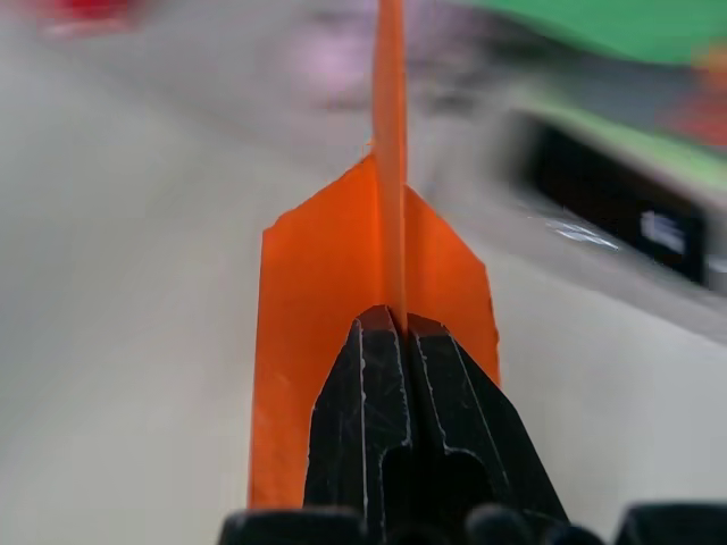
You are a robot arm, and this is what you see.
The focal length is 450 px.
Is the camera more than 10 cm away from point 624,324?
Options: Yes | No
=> Yes
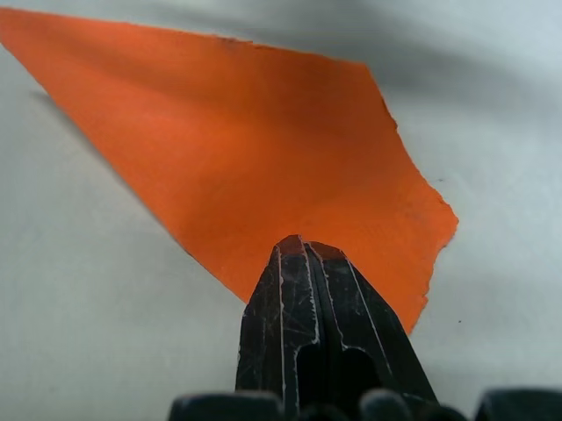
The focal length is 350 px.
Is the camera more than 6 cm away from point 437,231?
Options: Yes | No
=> Yes
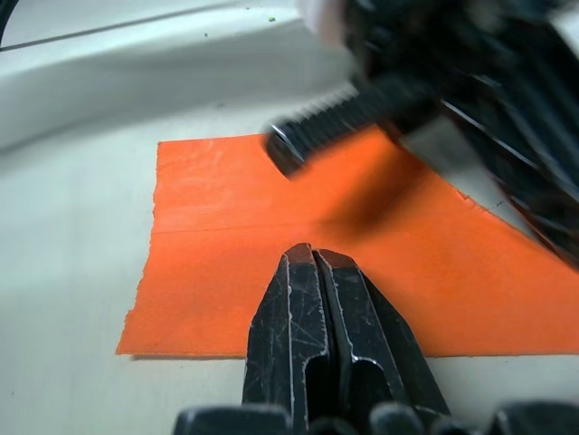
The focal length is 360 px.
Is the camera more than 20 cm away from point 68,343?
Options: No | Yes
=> No
